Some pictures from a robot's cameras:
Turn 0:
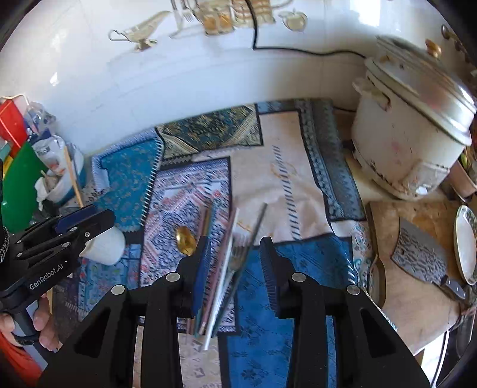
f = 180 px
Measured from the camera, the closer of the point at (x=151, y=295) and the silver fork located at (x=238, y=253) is the point at (x=151, y=295).
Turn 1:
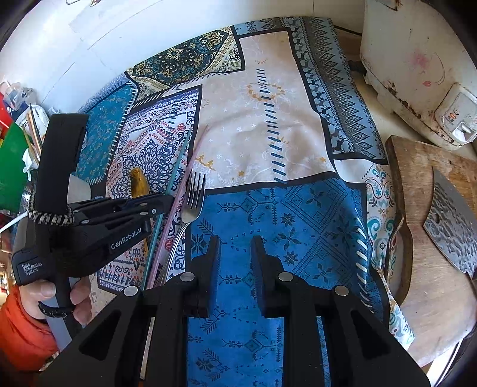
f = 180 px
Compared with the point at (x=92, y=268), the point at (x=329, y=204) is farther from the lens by 0.076 metres.
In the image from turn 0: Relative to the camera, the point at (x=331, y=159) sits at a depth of 0.342 metres.
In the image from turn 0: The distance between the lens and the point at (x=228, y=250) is 0.281 metres.
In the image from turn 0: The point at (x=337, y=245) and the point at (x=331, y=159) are 0.191 metres apart.
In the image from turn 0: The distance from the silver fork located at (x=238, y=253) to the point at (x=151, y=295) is 0.223 metres.
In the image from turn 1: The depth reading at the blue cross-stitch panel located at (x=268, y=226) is 0.176 metres.
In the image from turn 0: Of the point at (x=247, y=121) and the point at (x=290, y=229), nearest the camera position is the point at (x=290, y=229).
